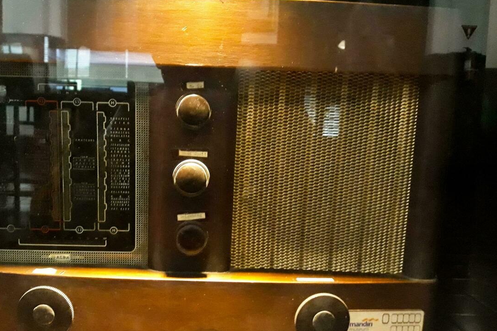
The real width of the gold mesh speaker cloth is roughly 21 centimeters.
